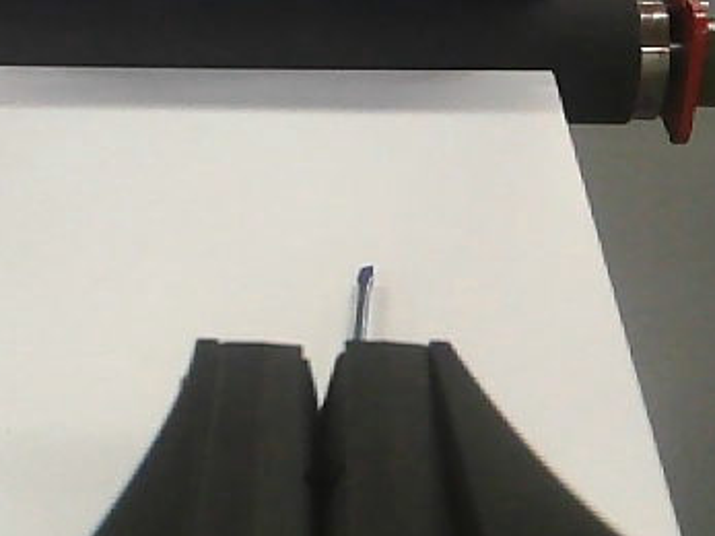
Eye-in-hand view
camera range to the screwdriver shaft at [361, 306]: 0.46 m.
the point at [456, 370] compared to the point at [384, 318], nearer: The point at [456, 370].
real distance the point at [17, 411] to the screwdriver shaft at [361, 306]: 0.15 m.
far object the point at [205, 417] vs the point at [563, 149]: The point at [563, 149].
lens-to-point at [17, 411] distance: 0.41 m.
